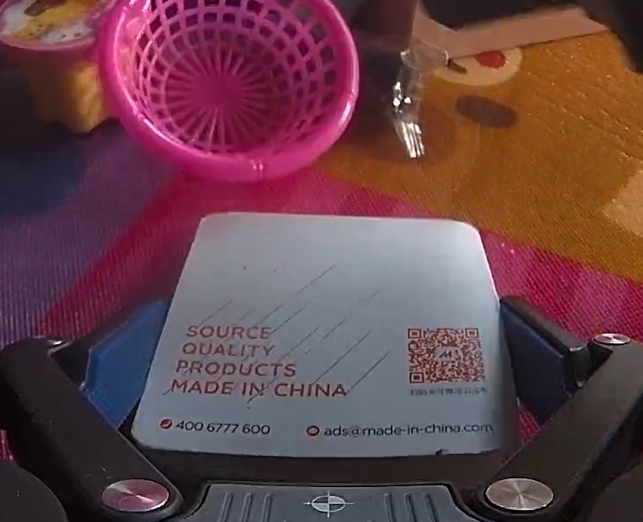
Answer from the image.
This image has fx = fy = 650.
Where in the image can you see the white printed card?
(334,341)
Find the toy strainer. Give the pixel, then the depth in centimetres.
(229,88), 21.3 cm
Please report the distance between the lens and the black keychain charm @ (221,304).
I don't see the black keychain charm anywhere in the frame.
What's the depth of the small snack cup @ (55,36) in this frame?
Around 18.3 cm.
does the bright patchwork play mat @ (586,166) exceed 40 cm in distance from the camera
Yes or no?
No.
